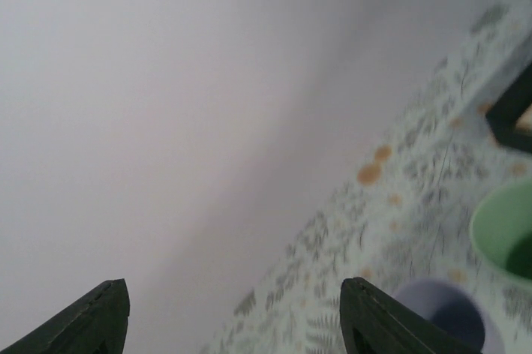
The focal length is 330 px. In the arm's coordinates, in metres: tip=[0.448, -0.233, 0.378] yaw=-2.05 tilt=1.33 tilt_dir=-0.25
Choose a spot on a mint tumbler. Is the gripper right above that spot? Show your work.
Mint tumbler: pixel (511, 240)
Spot straight below the gripper: below the picture
Error right in the picture ~ 0.074 m
Error up in the picture ~ 0.128 m
Picture right, in the arm's axes = (cos(yaw), sin(yaw)) = (cos(-2.05), sin(-2.05)) = (-0.461, -0.887)
Picture up, in the arm's axes = (-sin(yaw), cos(yaw)) = (0.887, -0.461)
Move = error right * picture right + error up * picture up = 0.074 * (-0.461, -0.887) + 0.128 * (0.887, -0.461) = (0.079, -0.125) m
Goal = tip + move = (0.448, -0.233) + (0.079, -0.125) = (0.527, -0.358) m
Distance to move = sqrt(0.079**2 + (-0.125)**2) = 0.148 m
Lined up (within 0.02 m)? 0.148 >= 0.02, so no
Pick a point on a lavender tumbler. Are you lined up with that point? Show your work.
Lavender tumbler: pixel (451, 319)
Spot straight below the gripper: below the picture
Error right in the picture ~ -0.008 m
Error up in the picture ~ 0.093 m
Picture right, in the arm's axes = (cos(yaw), sin(yaw)) = (cos(-2.05), sin(-2.05)) = (-0.461, -0.887)
Picture up, in the arm's axes = (-sin(yaw), cos(yaw)) = (0.887, -0.461)
Move = error right * picture right + error up * picture up = -0.008 * (-0.461, -0.887) + 0.093 * (0.887, -0.461) = (0.086, -0.036) m
Goal = tip + move = (0.448, -0.233) + (0.086, -0.036) = (0.534, -0.269) m
Distance to move = sqrt(0.086**2 + (-0.036)**2) = 0.093 m
Lined up (within 0.02 m)? 0.093 >= 0.02, so no
